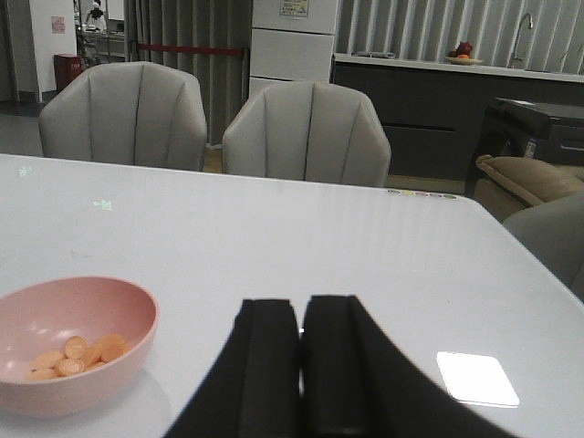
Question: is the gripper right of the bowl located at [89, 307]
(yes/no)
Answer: yes

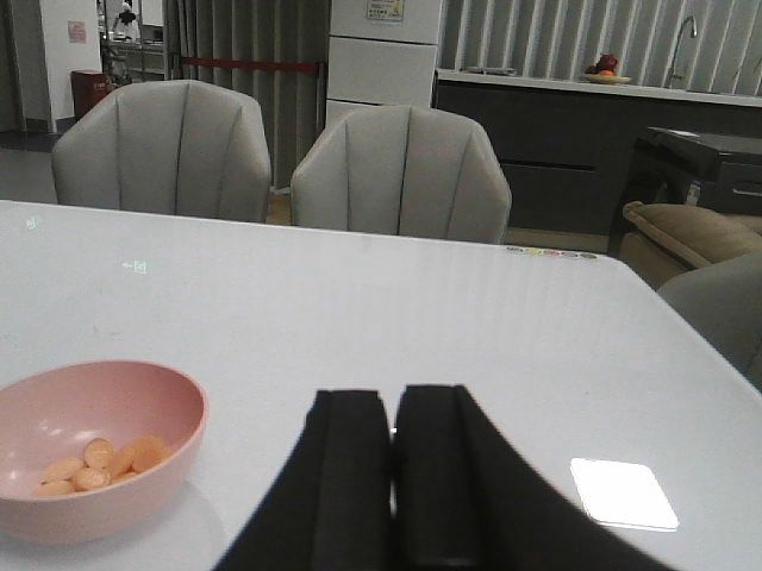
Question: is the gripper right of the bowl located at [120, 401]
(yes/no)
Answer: yes

